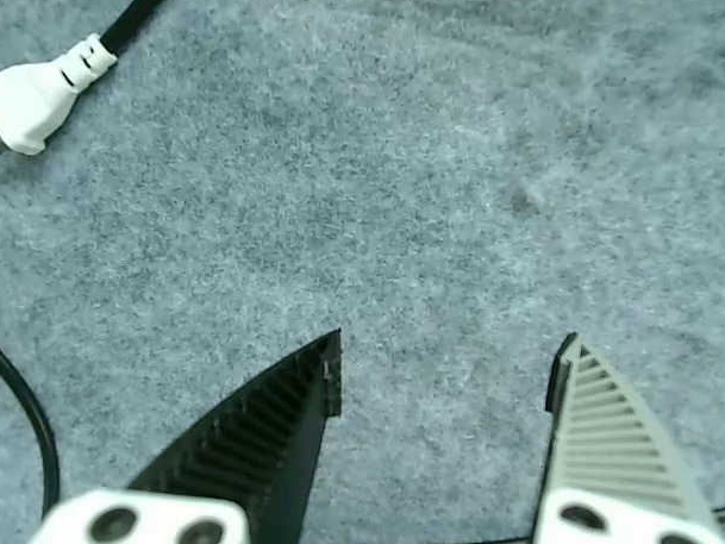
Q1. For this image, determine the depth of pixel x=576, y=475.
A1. ~8.5 cm.

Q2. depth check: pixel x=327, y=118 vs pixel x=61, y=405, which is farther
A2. Pixel x=61, y=405.

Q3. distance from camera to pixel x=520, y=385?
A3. ~15.0 cm.

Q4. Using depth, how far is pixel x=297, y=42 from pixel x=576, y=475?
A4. ~11.7 cm.

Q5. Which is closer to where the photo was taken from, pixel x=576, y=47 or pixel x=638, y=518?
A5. Pixel x=638, y=518.

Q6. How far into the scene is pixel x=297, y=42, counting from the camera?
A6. ~14.0 cm.

